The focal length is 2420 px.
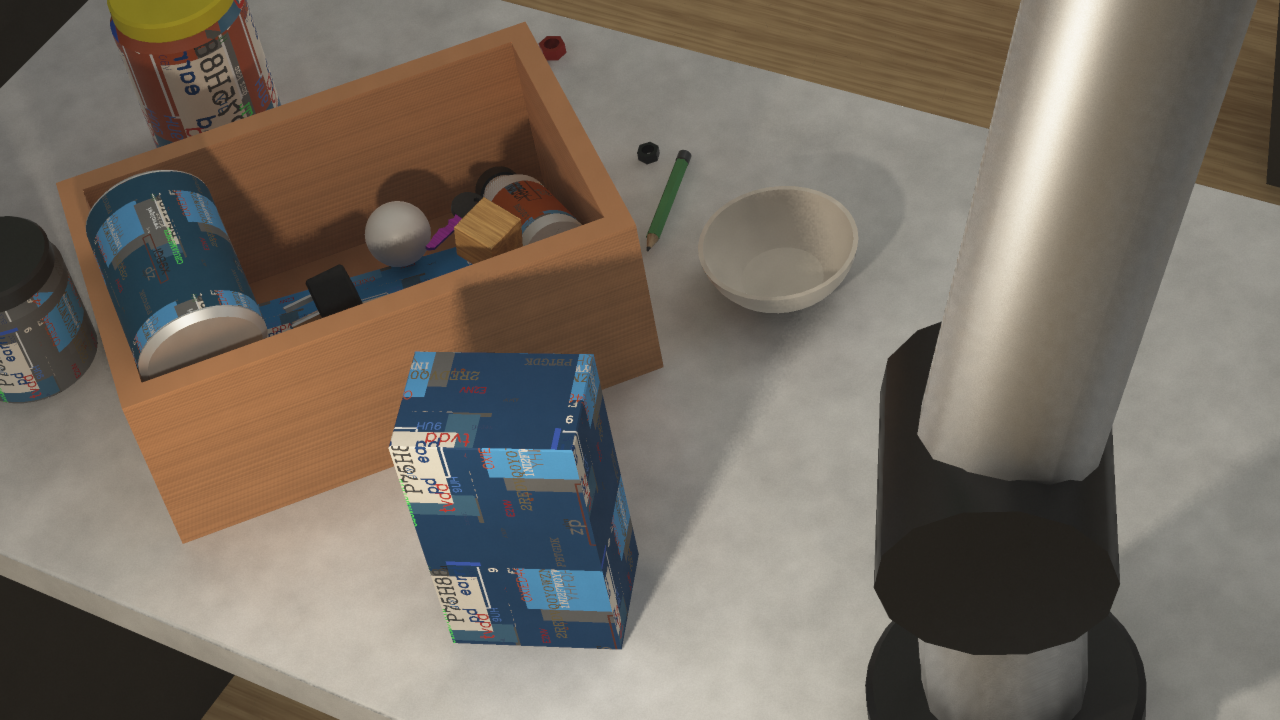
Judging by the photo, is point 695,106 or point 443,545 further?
point 695,106

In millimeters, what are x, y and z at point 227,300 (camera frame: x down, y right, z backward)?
(-33, -225, -1324)

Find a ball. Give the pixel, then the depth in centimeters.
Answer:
(397, 234), 144.6 centimeters

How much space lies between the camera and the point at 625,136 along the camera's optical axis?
5.203 ft

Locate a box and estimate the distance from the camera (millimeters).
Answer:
(517, 497), 1221 millimeters

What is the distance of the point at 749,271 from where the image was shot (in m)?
1.48

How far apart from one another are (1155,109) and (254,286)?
787 millimetres

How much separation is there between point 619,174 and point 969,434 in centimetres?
57.3

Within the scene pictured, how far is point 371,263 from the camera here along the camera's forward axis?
1534 millimetres

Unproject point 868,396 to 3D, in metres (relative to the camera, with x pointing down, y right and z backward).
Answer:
(0.021, 0.133, -1.407)

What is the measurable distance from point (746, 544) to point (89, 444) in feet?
1.36

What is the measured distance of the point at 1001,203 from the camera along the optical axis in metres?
0.94

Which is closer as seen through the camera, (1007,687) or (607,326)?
(1007,687)

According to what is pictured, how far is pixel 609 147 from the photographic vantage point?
158.1 cm

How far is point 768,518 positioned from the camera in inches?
53.41

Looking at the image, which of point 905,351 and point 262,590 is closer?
point 905,351

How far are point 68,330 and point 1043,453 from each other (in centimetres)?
68.8

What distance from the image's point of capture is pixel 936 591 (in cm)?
107.5

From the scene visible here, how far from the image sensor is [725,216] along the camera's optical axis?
148.1 centimetres
